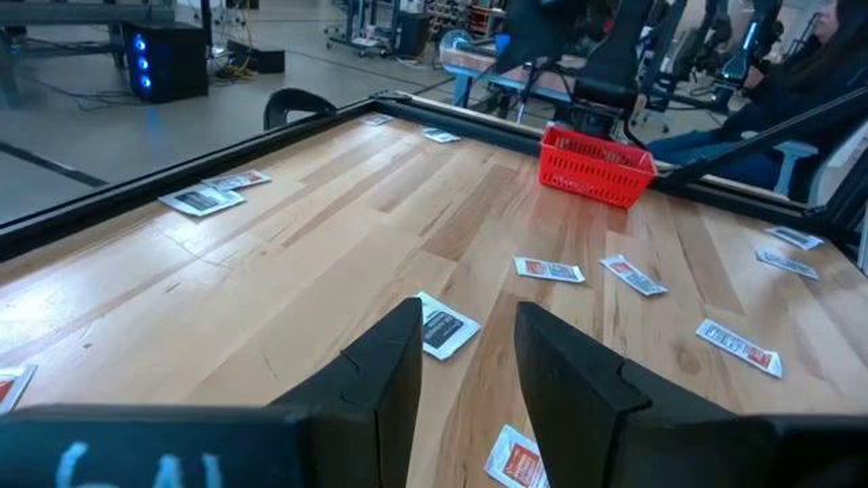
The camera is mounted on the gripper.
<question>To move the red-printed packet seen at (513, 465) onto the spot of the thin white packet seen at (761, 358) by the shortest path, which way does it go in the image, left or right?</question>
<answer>right</answer>
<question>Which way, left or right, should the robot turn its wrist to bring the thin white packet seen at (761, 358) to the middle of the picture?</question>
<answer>right</answer>
